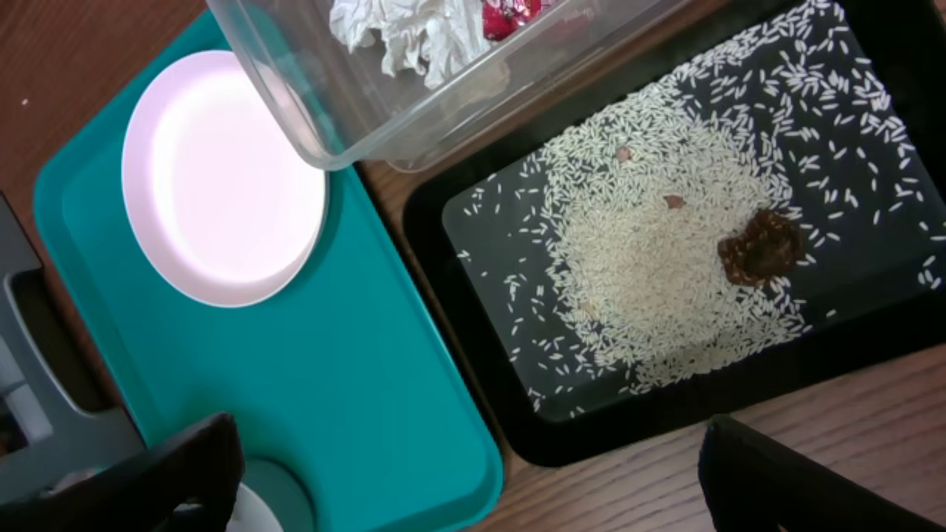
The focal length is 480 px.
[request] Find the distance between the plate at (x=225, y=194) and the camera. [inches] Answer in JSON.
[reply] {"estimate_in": 14.5}
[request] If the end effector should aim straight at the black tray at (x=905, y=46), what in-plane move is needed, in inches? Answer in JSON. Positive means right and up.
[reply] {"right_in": 8.5, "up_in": 2.8}
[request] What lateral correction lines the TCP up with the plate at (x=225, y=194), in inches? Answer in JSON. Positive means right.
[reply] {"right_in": -7.5}
